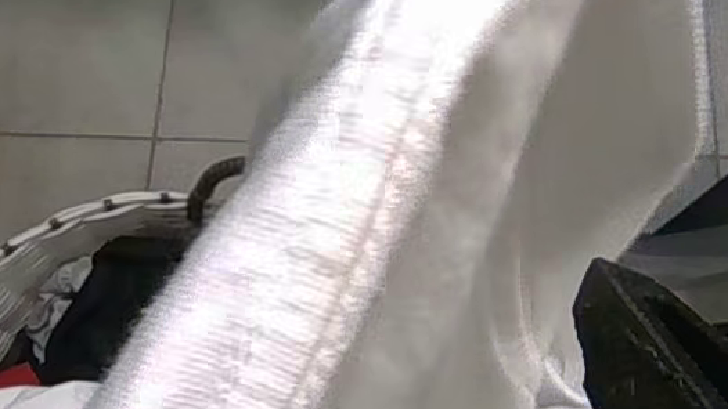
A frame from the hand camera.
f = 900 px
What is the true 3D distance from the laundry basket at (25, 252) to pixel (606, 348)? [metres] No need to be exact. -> 0.55 m.
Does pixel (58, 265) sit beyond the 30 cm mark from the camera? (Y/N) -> Y.
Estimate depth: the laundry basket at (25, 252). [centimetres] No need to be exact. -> 60 cm.
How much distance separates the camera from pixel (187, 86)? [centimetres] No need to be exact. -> 105 cm.
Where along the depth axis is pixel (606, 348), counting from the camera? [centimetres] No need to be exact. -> 12 cm.
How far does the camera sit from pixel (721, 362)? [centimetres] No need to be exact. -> 11 cm.
